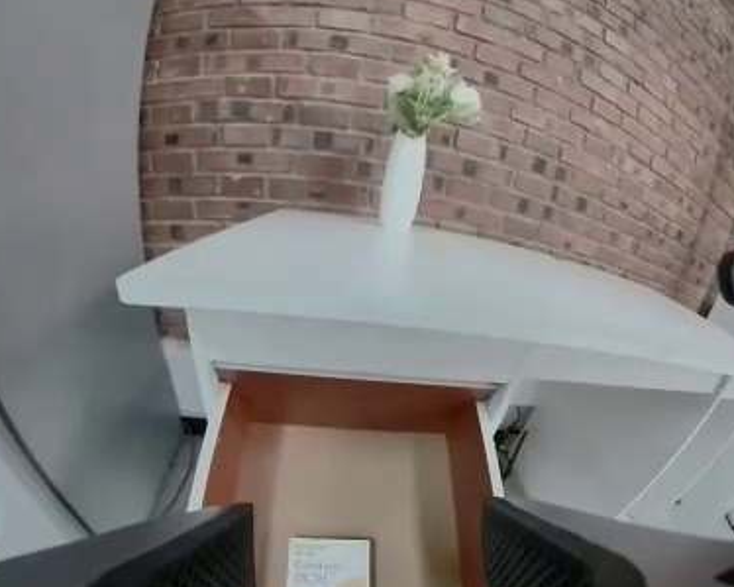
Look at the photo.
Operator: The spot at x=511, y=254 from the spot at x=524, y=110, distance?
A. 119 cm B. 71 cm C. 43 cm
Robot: C. 43 cm
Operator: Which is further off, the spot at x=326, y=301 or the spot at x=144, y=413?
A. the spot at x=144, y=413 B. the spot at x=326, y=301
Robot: A. the spot at x=144, y=413
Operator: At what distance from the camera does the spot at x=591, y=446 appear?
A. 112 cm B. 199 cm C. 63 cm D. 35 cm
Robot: C. 63 cm
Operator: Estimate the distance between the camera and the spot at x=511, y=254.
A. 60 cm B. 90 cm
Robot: A. 60 cm
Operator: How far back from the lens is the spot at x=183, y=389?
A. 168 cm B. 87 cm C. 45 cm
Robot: B. 87 cm
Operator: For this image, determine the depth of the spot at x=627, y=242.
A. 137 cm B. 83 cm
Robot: B. 83 cm
